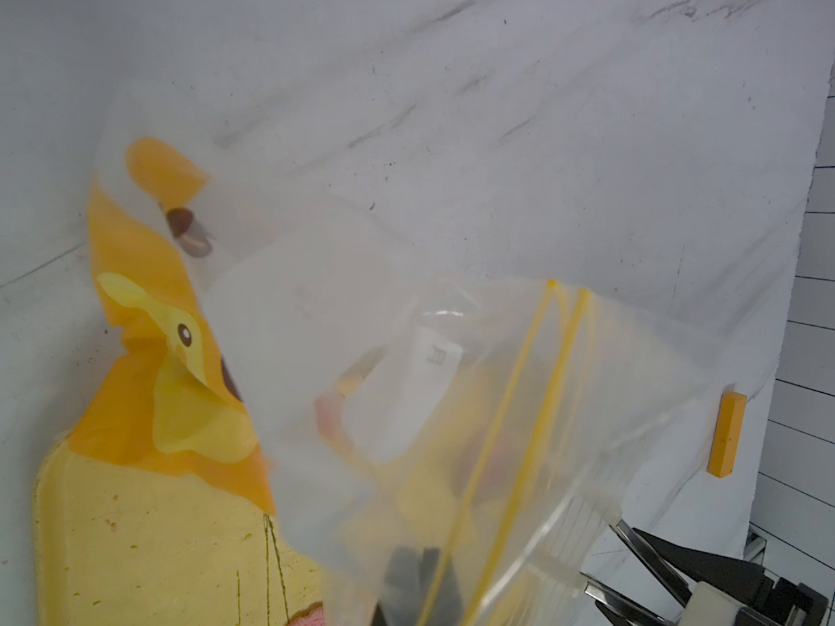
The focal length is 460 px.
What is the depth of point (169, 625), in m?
0.22
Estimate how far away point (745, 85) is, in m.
0.42
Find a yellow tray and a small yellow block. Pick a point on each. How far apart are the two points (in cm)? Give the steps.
Yellow tray: at (175, 583), depth ~ 22.0 cm
Small yellow block: at (734, 402), depth ~ 51.7 cm
Offset in the image plane ~ 48.1 cm
Depth offset = 51.7 - 22.0 = 29.7 cm
Total distance = sqrt(offset in the image plane**2 + depth offset**2) = sqrt(48.1**2 + 29.7**2) = 56.5 cm
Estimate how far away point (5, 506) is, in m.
0.18
